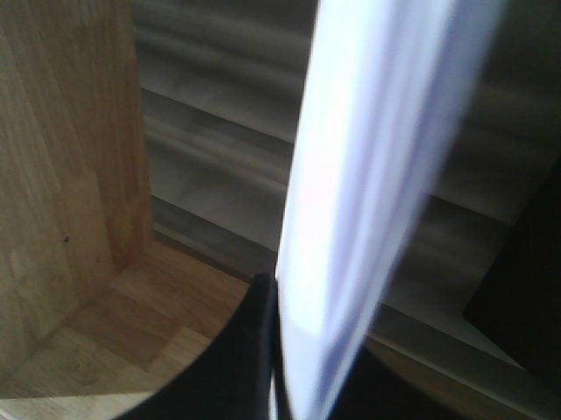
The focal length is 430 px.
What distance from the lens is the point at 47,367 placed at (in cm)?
53.2

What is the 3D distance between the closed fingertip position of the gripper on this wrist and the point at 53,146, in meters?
0.368

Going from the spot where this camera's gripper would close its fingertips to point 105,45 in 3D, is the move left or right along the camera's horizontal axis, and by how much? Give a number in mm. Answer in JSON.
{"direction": "left", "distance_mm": 164}

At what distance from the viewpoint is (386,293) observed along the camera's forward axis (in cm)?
59.1

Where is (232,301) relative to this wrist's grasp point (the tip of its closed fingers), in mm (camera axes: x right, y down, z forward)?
(-68, 124, 518)

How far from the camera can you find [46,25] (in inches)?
13.20

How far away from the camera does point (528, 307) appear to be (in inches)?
18.36

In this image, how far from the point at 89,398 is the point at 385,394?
0.537 meters

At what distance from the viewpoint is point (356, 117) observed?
0.066 meters

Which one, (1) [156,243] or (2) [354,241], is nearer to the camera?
(2) [354,241]

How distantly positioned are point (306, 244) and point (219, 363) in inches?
1.01

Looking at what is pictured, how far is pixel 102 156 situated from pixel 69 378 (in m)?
0.269

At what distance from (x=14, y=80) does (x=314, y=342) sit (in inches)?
13.46

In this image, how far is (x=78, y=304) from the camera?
59.9cm

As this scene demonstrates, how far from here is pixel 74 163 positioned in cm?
45.9

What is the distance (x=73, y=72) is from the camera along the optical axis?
1.254ft

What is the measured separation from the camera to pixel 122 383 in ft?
1.709

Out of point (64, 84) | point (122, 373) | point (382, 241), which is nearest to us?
point (382, 241)

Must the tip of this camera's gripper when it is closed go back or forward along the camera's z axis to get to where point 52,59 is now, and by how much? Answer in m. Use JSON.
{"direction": "forward", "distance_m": 0.234}

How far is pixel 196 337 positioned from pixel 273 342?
516mm

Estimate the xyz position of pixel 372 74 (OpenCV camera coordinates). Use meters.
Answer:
(0.013, -0.017, 0.062)

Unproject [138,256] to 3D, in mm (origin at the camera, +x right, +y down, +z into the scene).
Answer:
(-222, 96, 693)

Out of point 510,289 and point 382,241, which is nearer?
point 382,241

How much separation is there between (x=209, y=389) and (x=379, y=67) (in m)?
0.053

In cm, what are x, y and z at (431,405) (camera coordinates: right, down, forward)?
(2.2, 3.0, 6.2)

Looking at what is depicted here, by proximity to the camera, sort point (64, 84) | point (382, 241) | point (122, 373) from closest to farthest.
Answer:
point (382, 241)
point (64, 84)
point (122, 373)

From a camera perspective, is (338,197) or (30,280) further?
(30,280)
